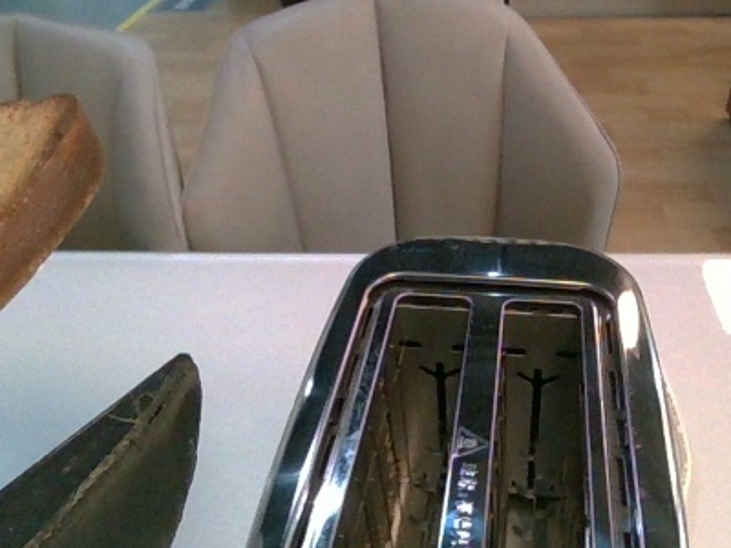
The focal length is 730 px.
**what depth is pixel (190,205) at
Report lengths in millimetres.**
approximately 775 millimeters

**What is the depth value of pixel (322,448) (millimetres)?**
approximately 286 millimeters

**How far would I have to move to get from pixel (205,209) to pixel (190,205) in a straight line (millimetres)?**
approximately 15 millimeters

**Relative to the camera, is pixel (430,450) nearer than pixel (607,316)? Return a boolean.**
false

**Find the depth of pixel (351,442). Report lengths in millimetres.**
approximately 287 millimeters

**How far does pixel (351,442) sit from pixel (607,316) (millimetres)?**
approximately 132 millimeters

